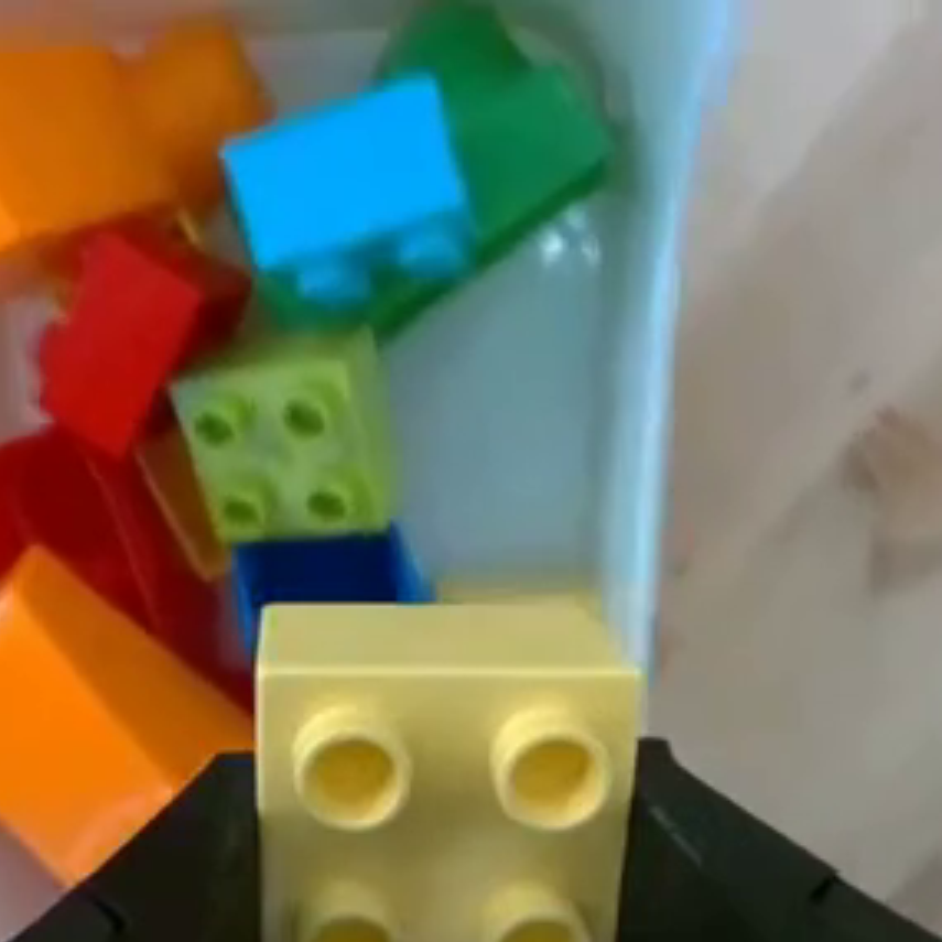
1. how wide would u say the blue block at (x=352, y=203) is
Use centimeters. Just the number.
3.2
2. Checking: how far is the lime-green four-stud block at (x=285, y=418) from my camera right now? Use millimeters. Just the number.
177
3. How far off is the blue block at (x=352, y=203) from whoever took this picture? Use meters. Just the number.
0.154
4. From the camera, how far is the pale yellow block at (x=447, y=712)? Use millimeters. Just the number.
88
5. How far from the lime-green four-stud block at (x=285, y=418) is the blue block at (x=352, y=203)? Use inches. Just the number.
1.4
